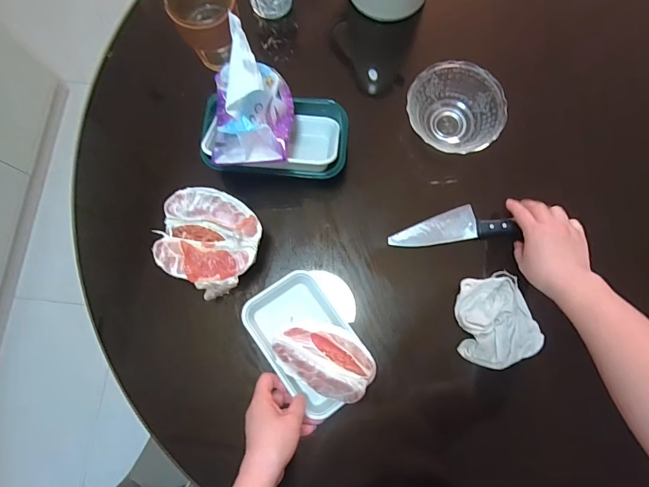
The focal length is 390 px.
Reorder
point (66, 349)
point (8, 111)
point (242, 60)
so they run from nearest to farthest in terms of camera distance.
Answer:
point (242, 60), point (8, 111), point (66, 349)

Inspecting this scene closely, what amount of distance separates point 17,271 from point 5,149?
0.400m

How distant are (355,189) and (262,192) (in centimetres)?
14.0

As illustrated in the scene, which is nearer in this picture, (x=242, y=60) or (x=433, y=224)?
(x=242, y=60)

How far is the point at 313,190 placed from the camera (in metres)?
0.584

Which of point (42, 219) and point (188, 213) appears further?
point (42, 219)

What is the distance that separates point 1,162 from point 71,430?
945mm

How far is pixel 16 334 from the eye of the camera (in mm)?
1349

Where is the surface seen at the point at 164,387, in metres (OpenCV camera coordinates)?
(-0.222, 0.202, 0.551)

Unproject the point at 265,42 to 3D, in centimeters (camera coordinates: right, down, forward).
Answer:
(-10.0, -35.0, 70.0)

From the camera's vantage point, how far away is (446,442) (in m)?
0.701

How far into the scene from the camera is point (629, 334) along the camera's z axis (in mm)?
330

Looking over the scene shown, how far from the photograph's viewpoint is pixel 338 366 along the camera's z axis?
455mm

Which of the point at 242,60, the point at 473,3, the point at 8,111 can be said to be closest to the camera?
the point at 242,60

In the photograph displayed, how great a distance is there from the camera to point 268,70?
1.662ft

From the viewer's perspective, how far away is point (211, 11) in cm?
57.2

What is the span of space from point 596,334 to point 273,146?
40.3 centimetres

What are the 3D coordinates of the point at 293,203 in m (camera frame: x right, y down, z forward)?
(-0.043, -0.057, 0.577)

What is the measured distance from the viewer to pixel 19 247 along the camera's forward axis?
1.387m

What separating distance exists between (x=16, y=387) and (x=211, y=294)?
1.273 metres

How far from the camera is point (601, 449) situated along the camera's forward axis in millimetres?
508

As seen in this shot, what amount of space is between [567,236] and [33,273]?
160.6 centimetres
